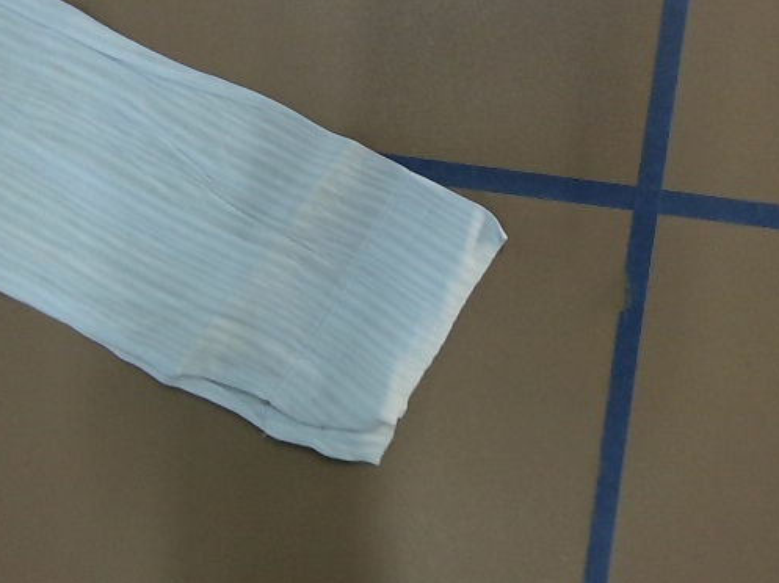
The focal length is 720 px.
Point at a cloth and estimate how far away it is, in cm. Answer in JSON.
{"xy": [287, 276], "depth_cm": 29.6}
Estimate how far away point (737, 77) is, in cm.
29.2
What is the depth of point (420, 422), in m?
0.299
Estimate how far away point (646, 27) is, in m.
0.293
